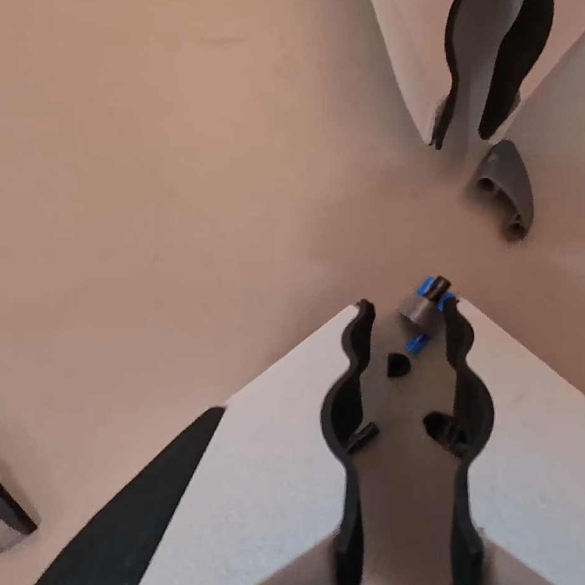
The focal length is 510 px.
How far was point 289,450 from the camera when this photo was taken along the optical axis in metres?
0.084

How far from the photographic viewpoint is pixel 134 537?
7.3cm

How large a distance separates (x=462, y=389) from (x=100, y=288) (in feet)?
0.403

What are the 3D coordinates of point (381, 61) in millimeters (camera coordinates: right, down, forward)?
(30, -72, 168)

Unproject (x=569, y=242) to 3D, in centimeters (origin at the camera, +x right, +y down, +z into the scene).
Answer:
(9.6, -1.8, 16.3)

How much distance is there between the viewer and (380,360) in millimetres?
171

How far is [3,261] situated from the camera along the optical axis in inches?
7.12

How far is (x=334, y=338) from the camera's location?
11.5 cm

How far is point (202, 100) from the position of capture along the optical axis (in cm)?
17.4

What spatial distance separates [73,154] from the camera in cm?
17.8

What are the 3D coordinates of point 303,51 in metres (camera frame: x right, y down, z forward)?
(0.006, -0.073, 0.170)

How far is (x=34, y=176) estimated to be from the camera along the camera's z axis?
17.9 cm

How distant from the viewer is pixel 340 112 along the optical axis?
6.68 inches
